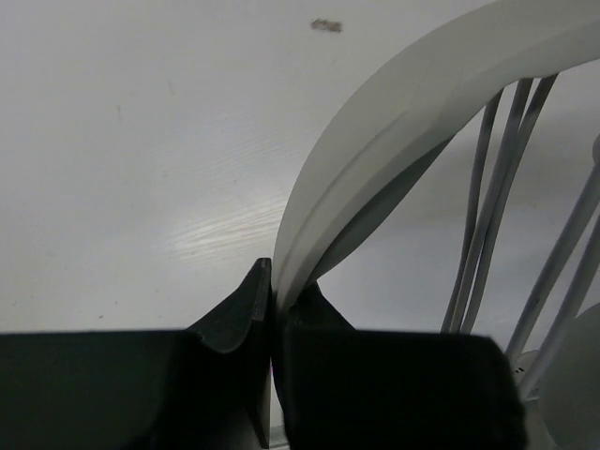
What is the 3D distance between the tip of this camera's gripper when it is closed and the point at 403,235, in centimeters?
24.1

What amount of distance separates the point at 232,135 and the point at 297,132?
0.068m

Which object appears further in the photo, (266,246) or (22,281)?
(22,281)

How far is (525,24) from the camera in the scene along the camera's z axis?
2.98 inches

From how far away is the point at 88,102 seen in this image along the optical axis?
40.3 centimetres

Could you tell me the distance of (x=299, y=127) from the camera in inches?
14.72

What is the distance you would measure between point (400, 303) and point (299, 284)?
0.967 ft

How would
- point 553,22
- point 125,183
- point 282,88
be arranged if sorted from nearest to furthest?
point 553,22 → point 282,88 → point 125,183

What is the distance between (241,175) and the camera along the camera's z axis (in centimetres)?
38.4

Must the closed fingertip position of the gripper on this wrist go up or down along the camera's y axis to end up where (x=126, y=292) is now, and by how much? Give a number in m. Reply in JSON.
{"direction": "down", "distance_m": 0.055}

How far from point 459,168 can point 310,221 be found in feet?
1.020

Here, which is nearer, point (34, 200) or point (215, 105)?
point (215, 105)

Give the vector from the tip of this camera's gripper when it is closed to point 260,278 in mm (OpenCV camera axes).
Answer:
(-7, 0, -28)

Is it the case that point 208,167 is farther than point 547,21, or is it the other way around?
point 208,167

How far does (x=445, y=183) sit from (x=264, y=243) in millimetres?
190

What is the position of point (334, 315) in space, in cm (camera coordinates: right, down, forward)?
(0.8, 2.1, 9.1)

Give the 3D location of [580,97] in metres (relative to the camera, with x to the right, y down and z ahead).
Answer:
(0.260, -0.122, 0.338)

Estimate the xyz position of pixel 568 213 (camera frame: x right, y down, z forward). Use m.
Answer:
(0.252, -0.014, 0.342)

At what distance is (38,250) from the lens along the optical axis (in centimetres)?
41.7

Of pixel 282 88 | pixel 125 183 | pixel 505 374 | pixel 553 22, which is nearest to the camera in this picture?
pixel 505 374

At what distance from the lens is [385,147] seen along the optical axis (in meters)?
0.080

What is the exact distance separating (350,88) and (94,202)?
30.3 centimetres

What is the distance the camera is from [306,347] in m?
0.035

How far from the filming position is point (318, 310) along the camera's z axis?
0.310ft

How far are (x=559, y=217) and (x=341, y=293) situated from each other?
0.219 metres

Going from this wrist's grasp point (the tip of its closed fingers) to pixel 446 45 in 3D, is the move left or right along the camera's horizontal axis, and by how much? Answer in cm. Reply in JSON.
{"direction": "right", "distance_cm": 4.0}

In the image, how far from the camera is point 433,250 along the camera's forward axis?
0.361 metres
